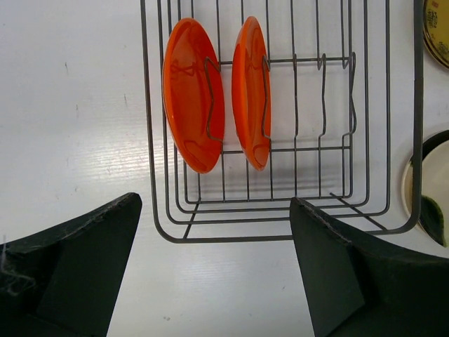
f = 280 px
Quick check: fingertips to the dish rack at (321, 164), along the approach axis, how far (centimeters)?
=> approximately 15.8 centimetres
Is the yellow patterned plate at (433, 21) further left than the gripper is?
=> no
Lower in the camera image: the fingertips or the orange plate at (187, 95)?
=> the fingertips
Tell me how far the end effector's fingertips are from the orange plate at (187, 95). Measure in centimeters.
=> approximately 12.6 centimetres
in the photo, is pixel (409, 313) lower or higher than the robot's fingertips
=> lower
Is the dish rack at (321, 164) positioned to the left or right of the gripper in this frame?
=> right
